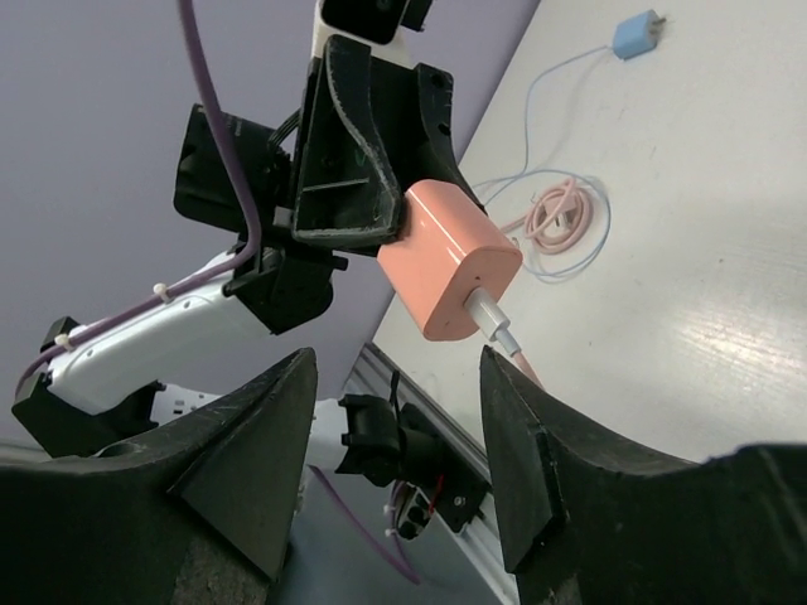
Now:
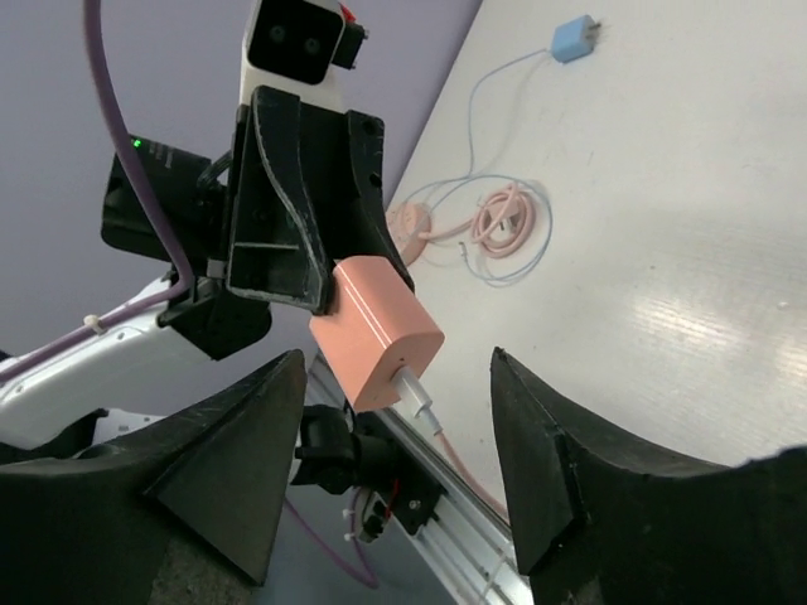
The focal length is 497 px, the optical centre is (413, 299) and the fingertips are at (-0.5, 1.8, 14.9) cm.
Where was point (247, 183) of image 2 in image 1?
[316, 132]
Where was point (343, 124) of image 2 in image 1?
[412, 78]
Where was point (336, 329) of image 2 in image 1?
[406, 253]
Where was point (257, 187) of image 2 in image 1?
[326, 137]
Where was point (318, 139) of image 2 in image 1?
[387, 93]
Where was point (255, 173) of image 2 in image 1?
[324, 124]
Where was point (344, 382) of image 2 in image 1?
[415, 306]
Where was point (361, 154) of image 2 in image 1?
[430, 104]
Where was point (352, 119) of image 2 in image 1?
[421, 71]
